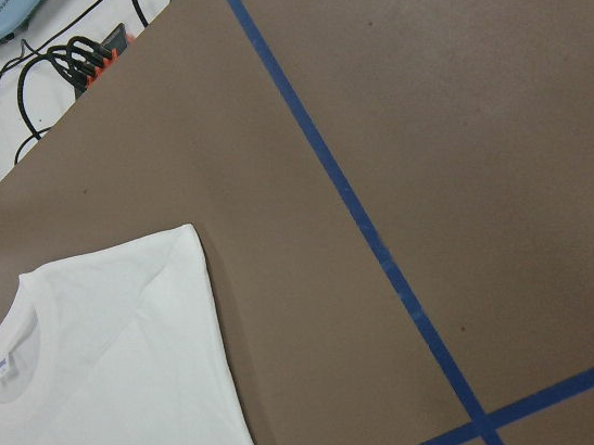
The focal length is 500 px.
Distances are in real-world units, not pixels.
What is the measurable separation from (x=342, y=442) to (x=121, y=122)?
1.073 feet

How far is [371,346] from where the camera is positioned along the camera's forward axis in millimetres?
345

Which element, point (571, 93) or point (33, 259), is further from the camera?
point (33, 259)

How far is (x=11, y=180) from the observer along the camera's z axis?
516 millimetres

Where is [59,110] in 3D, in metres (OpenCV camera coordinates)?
(-0.299, -0.141, 0.634)

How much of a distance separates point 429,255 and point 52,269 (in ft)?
1.18

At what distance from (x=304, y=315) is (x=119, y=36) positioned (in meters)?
0.39

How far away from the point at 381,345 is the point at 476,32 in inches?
8.43

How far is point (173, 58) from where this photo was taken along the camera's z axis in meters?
0.43

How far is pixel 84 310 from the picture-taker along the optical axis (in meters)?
0.47

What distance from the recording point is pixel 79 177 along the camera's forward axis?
474 millimetres

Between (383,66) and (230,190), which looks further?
(230,190)

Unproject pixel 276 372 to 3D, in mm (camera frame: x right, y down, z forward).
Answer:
(-16, 114, 377)

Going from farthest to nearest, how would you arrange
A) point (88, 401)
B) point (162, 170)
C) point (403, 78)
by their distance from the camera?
point (88, 401)
point (162, 170)
point (403, 78)

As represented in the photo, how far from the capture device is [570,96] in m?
0.30

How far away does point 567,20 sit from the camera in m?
0.30

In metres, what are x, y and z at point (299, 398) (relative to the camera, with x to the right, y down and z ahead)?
(0.002, 0.131, 0.368)

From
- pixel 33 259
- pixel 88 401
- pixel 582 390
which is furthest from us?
pixel 33 259

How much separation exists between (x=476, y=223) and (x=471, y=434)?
13.4 centimetres

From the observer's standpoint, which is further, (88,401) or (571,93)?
(88,401)

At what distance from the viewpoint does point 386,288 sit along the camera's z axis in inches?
13.48

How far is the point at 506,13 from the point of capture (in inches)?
12.43

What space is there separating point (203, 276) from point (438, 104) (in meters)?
0.22
